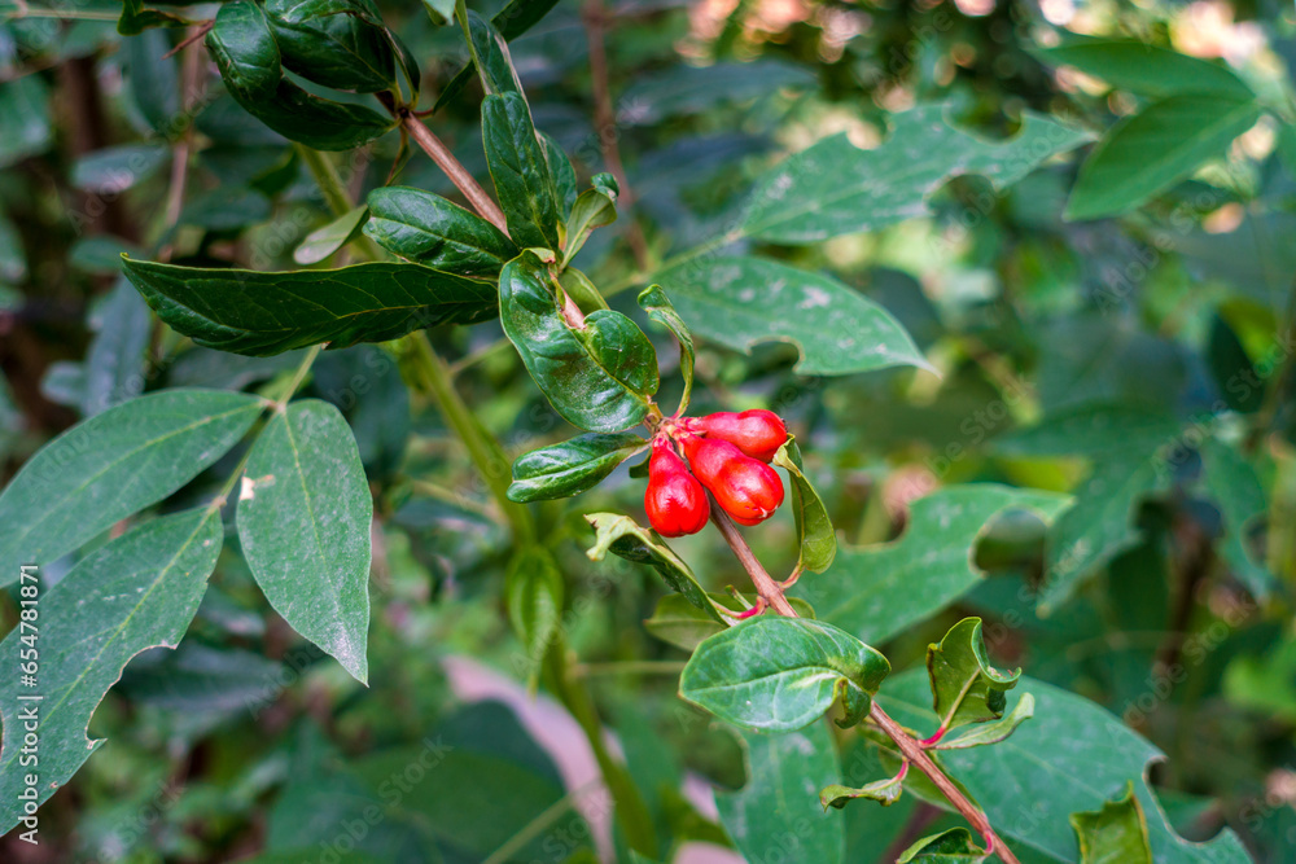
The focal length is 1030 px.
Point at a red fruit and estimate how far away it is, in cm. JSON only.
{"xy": [734, 478], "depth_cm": 17.7}
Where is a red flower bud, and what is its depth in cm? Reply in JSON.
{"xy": [673, 494], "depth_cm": 17.8}
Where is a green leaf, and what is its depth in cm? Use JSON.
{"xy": [306, 303], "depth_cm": 18.6}
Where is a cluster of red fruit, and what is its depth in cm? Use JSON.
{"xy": [716, 470], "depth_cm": 17.9}
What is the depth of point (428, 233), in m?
0.189
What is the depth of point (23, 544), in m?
0.223
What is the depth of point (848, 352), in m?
0.241
